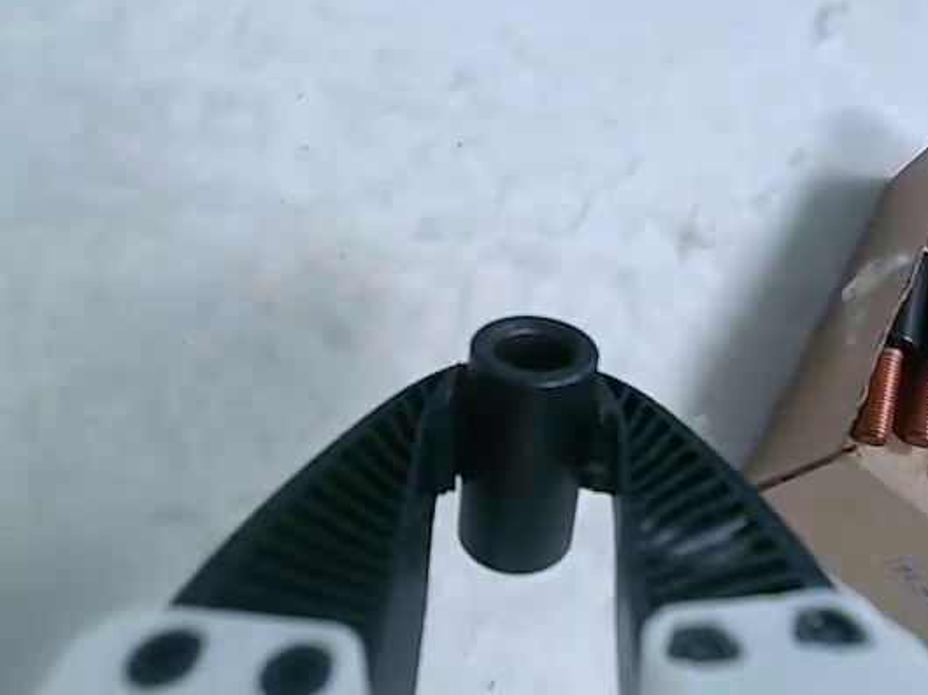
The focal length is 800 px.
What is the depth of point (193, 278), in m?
0.208
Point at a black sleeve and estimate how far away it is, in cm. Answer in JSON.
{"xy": [527, 450], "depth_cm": 12.0}
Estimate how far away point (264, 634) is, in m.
0.076
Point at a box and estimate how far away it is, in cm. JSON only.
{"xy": [825, 395], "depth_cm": 20.9}
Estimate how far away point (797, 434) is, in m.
0.208
